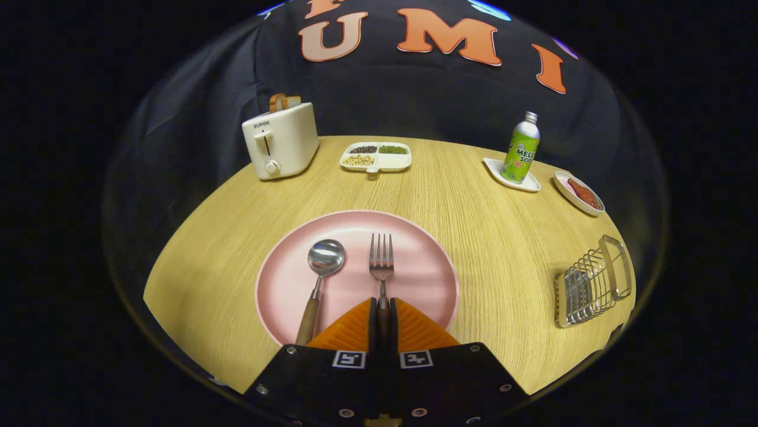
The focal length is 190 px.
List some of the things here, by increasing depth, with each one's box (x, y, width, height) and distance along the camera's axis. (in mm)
- pink plate: [256, 211, 203, 135], 200 mm
- spoon with wooden handle: [295, 239, 50, 107], 208 mm
- green soda bottle: [501, 111, 39, 73], 305 mm
- white toaster: [242, 103, 77, 77], 320 mm
- white divided dish: [483, 158, 58, 34], 370 mm
- white divided dish: [340, 142, 72, 31], 407 mm

